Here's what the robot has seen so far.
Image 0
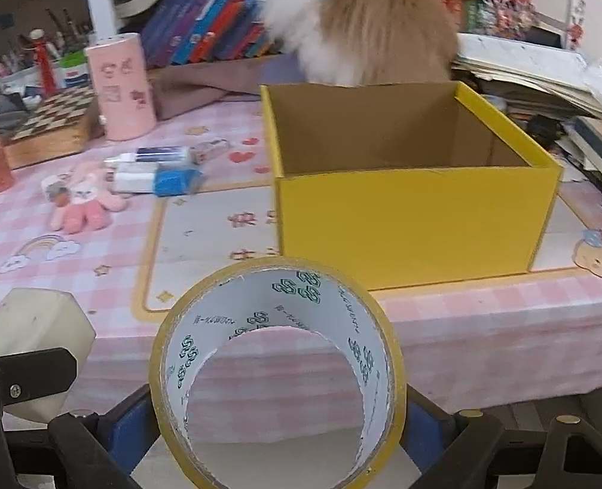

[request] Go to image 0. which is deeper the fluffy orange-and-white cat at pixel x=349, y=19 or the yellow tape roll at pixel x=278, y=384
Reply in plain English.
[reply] The fluffy orange-and-white cat is the more distant one.
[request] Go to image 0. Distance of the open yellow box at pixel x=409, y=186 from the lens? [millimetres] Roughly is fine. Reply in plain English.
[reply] Approximately 321 millimetres.
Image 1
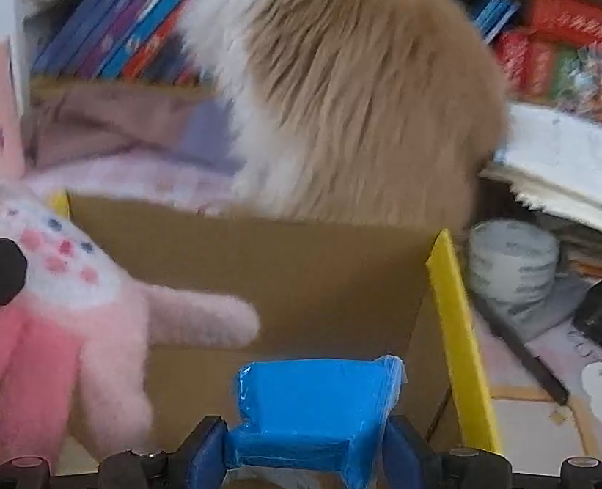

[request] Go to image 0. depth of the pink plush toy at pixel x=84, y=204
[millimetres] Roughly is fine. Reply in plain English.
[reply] The camera is 499 millimetres from the pink plush toy at pixel x=84, y=204.
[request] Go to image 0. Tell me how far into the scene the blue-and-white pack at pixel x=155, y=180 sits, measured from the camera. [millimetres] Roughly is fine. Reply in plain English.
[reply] Depth: 515 millimetres.
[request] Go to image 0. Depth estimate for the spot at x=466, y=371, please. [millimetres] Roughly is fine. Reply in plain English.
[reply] Close to 411 millimetres.
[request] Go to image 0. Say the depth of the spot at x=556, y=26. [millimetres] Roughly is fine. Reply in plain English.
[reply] About 798 millimetres from the camera.
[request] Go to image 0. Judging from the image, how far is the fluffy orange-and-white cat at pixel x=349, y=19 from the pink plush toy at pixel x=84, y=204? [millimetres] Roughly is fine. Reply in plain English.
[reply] My estimate is 440 millimetres.
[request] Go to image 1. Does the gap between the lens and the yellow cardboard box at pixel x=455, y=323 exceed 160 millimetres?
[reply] Yes
